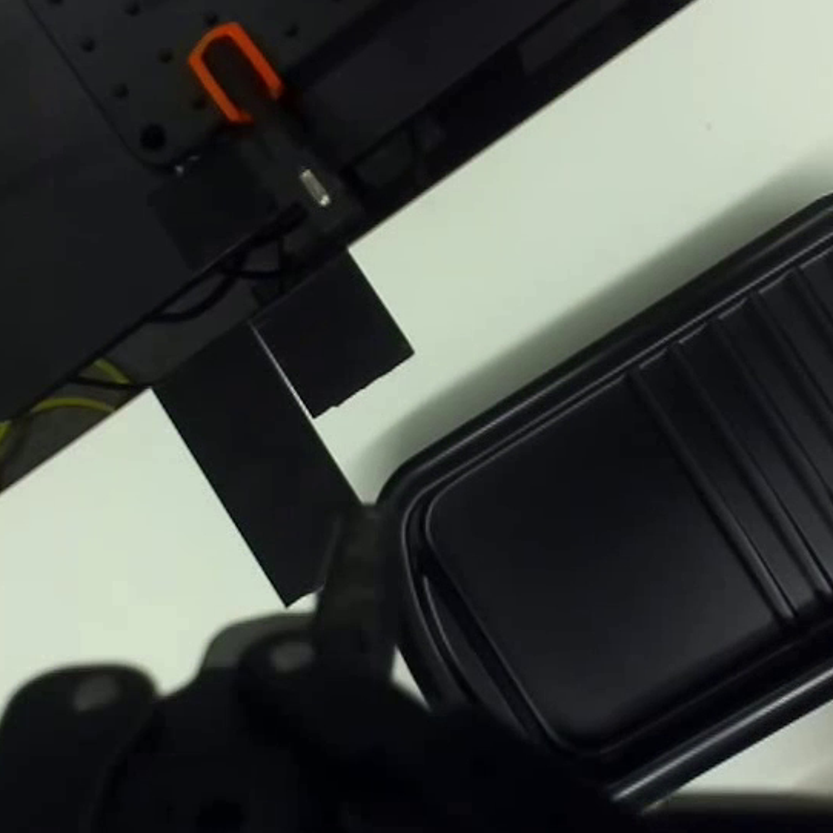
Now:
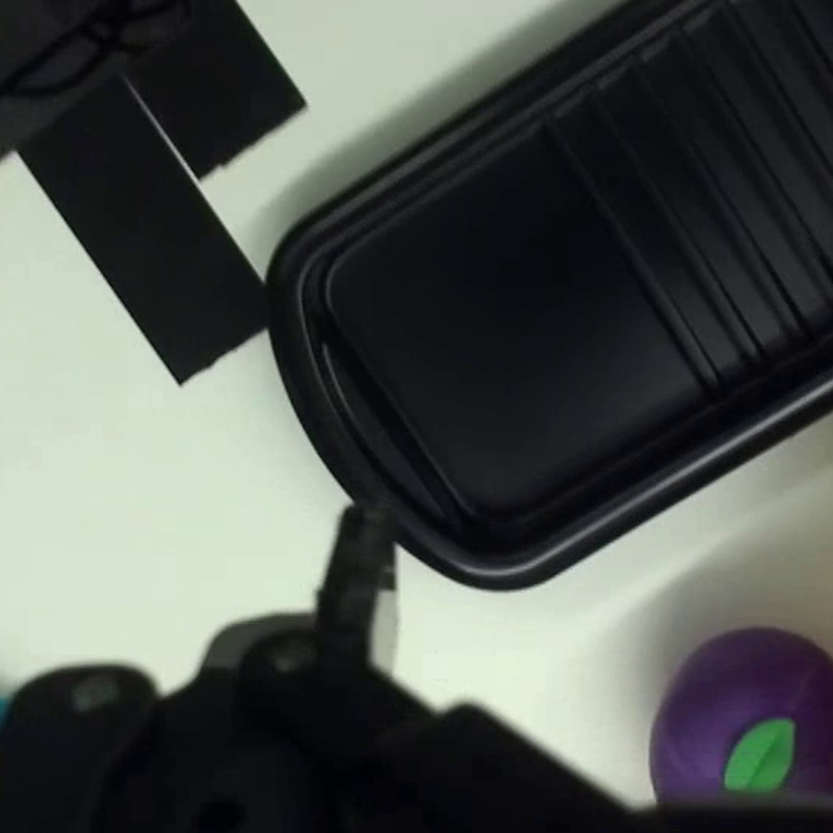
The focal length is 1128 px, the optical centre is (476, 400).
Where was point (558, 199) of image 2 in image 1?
[643, 443]
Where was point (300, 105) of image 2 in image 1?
[408, 352]
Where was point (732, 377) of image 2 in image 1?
[808, 615]
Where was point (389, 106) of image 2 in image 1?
[488, 356]
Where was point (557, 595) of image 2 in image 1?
hidden
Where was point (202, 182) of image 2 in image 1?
[316, 419]
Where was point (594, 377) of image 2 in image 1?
[675, 610]
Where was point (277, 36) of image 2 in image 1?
[388, 291]
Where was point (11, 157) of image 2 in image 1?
[146, 393]
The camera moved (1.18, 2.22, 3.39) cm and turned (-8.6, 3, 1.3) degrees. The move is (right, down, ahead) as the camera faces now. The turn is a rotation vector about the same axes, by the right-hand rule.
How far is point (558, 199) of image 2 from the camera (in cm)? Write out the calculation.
Same point in image 1: (643, 443)
Lens distortion: small
Corrected for the turn = (643, 443) rotated by (8.6, -3, -1.3) degrees = (583, 270)
Parallax in y = 270 - 199 = 71 px
Pixels from centre = 270 - 400 = -130 px
Depth = (focal length * move down - pixels from centre * move ahead) / parallax = (1128 * 2.22 - (-130) * 3.39) / 71 = (2504.16 - (-440.7)) / 71 = 2944.86 / 71 = 41.5 cm
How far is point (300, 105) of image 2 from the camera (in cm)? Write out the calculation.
Same point in image 1: (408, 352)
Lens distortion: small
Corrected for the turn = (408, 352) rotated by (8.6, -3, -1.3) degrees = (344, 182)
Parallax in y = 182 - 105 = 77 px
Pixels from centre = 182 - 400 = -218 px
Depth = (focal length * move down - pixels from centre * move ahead) / parallax = (1128 * 2.22 - (-218) * 3.39) / 77 = (2504.16 - (-739.02)) / 77 = 3243.18 / 77 = 42.1 cm
